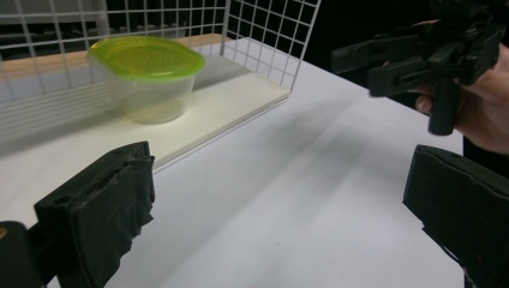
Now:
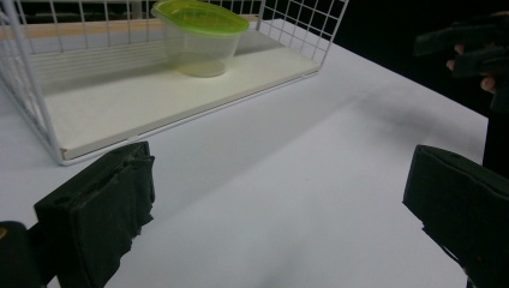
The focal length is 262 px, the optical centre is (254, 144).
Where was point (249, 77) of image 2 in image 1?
[211, 116]
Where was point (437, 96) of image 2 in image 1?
[409, 112]
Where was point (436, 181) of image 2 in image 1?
on the gripper
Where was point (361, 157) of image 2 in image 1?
[341, 200]
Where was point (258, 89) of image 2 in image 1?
[223, 129]
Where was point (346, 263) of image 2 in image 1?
out of view
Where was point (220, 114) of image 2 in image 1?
[179, 167]
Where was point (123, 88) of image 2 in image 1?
[56, 150]
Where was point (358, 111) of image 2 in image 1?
[332, 140]
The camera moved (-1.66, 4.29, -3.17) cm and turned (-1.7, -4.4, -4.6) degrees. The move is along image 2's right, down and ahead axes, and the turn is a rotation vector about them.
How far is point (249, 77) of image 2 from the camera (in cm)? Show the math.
Same point in image 1: (211, 116)
Lens distortion: small
Corrected for the turn = (211, 116) rotated by (1.7, 4.4, 4.6) degrees = (234, 106)
Shift in y = 106 - 77 = 29 px
Pixels from centre = 106 - 144 = -38 px
Depth = (focal length * move down - pixels from centre * move ahead) / shift = (262 * 4.29 - (-38) * (-3.17)) / 29 = (1123.98 - 120.46) / 29 = 1003.52 / 29 = 34.6 cm
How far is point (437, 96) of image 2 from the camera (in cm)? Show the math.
Same point in image 1: (409, 112)
Lens distortion: small
Corrected for the turn = (409, 112) rotated by (1.7, 4.4, 4.6) degrees = (441, 116)
Shift in y = 116 - 96 = 20 px
Pixels from centre = 116 - 144 = -28 px
Depth = (focal length * move down - pixels from centre * move ahead) / shift = (262 * 4.29 - (-28) * (-3.17)) / 20 = (1123.98 - 88.76) / 20 = 1035.22 / 20 = 51.8 cm
